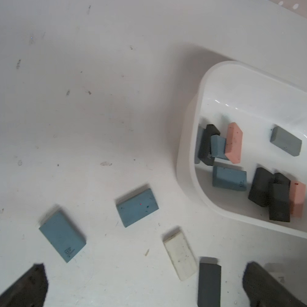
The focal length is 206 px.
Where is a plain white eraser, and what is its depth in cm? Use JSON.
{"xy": [179, 255], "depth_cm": 23.4}
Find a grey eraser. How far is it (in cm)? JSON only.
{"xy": [285, 140], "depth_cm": 29.9}
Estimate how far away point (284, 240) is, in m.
0.280
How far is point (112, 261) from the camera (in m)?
0.226
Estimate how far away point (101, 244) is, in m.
0.227
